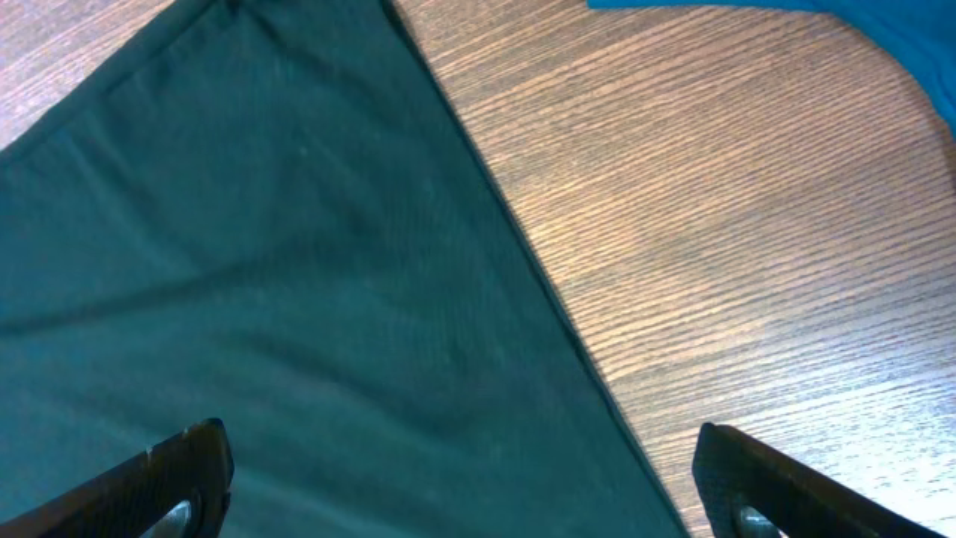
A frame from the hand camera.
Want the bright blue garment at column 911, row 24 farther from the image centre? Push it from which side, right or left?
left
Compared with the spot now at the image centre, does the black fabric at column 271, row 274 slip out of the picture later or earlier when the camera turns right?
earlier
